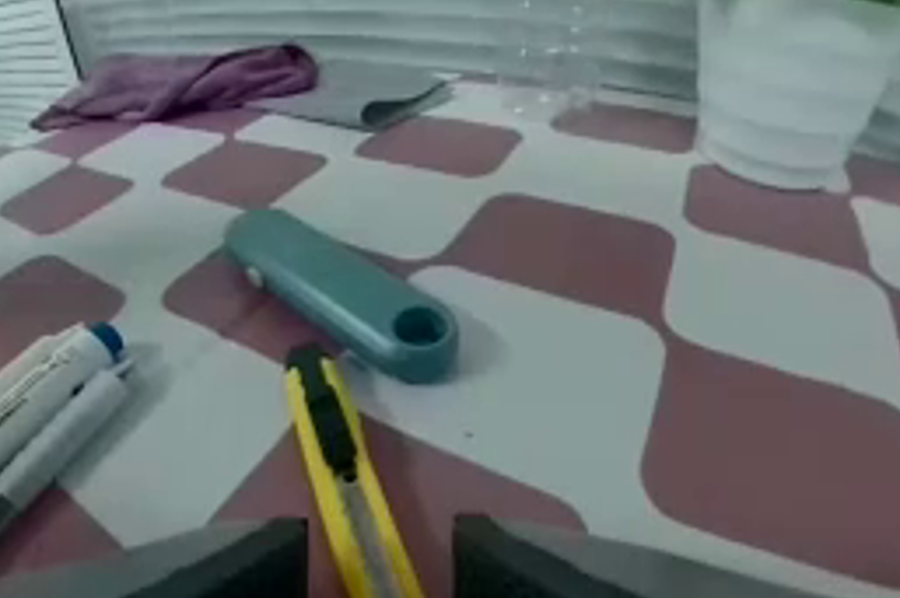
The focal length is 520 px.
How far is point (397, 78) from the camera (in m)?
0.384
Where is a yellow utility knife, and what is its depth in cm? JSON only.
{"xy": [365, 564], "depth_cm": 10.8}
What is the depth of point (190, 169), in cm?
29.7
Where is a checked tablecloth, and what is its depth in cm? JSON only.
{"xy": [814, 459], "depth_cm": 11.6}
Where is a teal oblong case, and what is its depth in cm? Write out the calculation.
Location: (341, 292)
Edges: (321, 329), (368, 256)
Size in the image = √((368 − 321)² + (329 − 256)²) = 87 px
Physical size ≈ 3.0 cm
Depth = focal length × physical size / size in the image = 520 × 3.0 / 87 = 17.9 cm
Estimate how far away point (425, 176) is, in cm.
26.2
